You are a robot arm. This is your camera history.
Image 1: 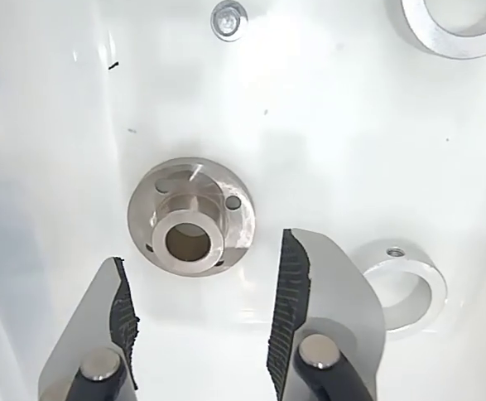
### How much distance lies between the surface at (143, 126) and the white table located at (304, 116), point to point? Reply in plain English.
From the surface at (143, 126) to the white table located at (304, 116) it is 2.5 inches.

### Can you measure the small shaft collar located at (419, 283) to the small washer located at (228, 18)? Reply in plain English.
The estimated distance from the small washer located at (228, 18) to the small shaft collar located at (419, 283) is 5.9 inches.

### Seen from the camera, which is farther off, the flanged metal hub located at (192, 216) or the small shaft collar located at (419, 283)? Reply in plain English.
Looking at the flanged metal hub located at (192, 216) and the small shaft collar located at (419, 283), the one further back is the small shaft collar.

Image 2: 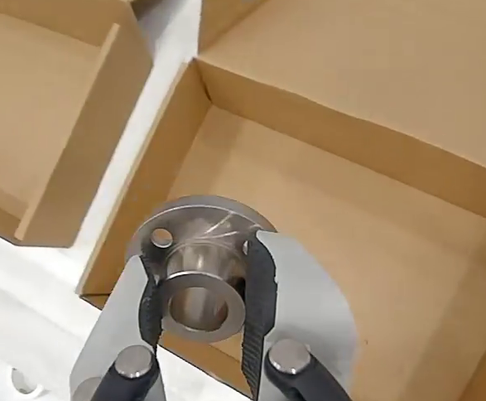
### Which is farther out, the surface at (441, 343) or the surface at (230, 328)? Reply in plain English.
Of the surface at (441, 343) and the surface at (230, 328), the camera is farther from the surface at (441, 343).

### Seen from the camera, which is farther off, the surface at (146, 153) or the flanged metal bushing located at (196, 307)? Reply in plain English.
Of the surface at (146, 153) and the flanged metal bushing located at (196, 307), the more distant from the viewpoint is the surface at (146, 153).

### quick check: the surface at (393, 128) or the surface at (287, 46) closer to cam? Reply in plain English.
Comparing how far the surface at (393, 128) and the surface at (287, 46) are from the camera, the nearer is the surface at (393, 128).

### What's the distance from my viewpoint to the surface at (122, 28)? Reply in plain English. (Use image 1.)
The camera's distance to the surface at (122, 28) comes out to 5.9 inches.

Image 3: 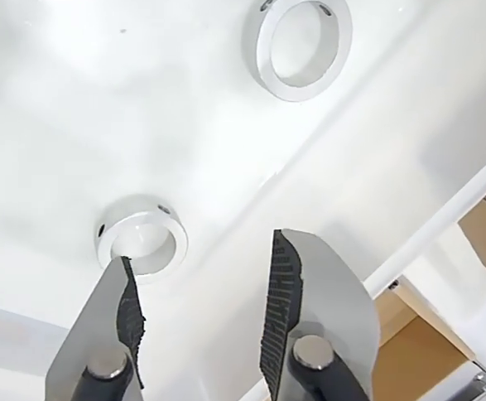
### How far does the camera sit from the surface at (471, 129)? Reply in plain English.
The surface at (471, 129) sits 10.5 inches from the camera.

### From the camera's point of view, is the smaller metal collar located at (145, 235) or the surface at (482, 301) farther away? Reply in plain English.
For the surface at (482, 301) versus the smaller metal collar located at (145, 235), the deeper object is the surface at (482, 301).

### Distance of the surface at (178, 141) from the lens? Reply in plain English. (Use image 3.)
In camera coordinates, the surface at (178, 141) has a depth of 8.2 inches.

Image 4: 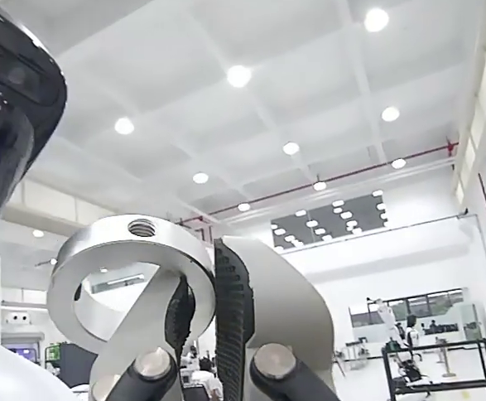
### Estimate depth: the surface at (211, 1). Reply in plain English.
The camera is separated from the surface at (211, 1) by 156.3 inches.

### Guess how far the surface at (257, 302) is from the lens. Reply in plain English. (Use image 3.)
The camera's distance to the surface at (257, 302) comes out to 11.7 inches.

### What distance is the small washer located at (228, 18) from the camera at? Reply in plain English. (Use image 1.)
The z-distance from the camera to the small washer located at (228, 18) is 5.8 inches.

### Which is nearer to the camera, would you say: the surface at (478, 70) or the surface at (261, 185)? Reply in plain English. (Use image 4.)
Between the surface at (478, 70) and the surface at (261, 185), the one more in the foreground is the surface at (478, 70).

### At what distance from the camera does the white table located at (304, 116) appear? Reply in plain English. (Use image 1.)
The distance between the lens and the white table located at (304, 116) is 6.4 inches.

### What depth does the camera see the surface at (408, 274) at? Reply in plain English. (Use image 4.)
From where the picture was taken, the surface at (408, 274) is about 264.6 inches away.

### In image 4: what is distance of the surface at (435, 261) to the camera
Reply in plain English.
The depth of the surface at (435, 261) is 262.2 inches.

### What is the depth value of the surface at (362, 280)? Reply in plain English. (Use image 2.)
The surface at (362, 280) lies at roughly 13.2 inches from the camera.

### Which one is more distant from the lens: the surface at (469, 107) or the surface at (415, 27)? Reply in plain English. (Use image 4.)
Between the surface at (469, 107) and the surface at (415, 27), the more distant from the lens is the surface at (469, 107).

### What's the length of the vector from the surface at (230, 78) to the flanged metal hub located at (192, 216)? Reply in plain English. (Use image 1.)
The vector from the surface at (230, 78) to the flanged metal hub located at (192, 216) has a length of 2.1 inches.

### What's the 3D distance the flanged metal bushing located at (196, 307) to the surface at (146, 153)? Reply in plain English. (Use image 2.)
The direct distance between the flanged metal bushing located at (196, 307) and the surface at (146, 153) works out to 8.6 inches.

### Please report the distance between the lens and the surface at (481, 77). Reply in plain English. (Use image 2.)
The camera's distance to the surface at (481, 77) comes out to 13.5 inches.

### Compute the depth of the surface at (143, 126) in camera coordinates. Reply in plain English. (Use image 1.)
By my estimate, the surface at (143, 126) is 6.5 inches from the camera.

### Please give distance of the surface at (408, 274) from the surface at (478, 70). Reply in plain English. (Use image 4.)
The segment joining the surface at (408, 274) and the surface at (478, 70) has a length of 131.2 inches.

